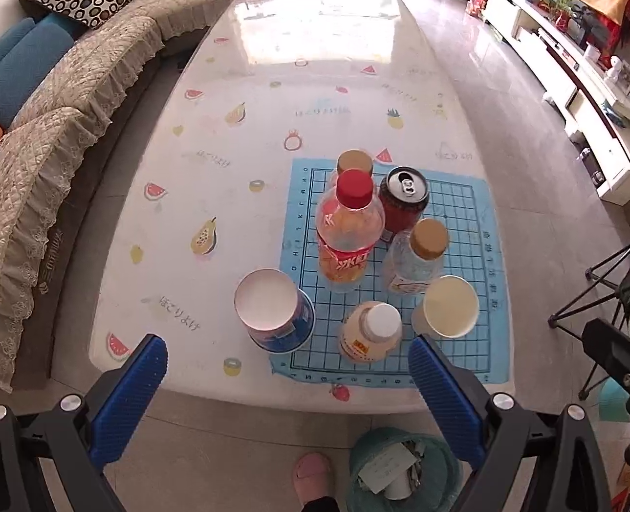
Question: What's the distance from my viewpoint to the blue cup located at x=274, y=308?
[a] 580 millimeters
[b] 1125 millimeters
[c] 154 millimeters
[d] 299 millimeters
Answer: [d] 299 millimeters

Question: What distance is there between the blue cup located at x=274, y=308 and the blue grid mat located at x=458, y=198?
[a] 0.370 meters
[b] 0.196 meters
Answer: [a] 0.370 meters

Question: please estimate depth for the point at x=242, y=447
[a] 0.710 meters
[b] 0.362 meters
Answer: [a] 0.710 meters

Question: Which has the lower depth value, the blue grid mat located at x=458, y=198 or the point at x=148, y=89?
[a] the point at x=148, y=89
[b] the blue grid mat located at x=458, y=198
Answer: [b] the blue grid mat located at x=458, y=198

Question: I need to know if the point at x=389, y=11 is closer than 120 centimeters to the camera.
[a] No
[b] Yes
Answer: [b] Yes

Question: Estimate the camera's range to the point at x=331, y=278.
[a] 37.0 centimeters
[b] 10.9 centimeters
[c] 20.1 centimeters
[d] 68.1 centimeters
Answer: [a] 37.0 centimeters

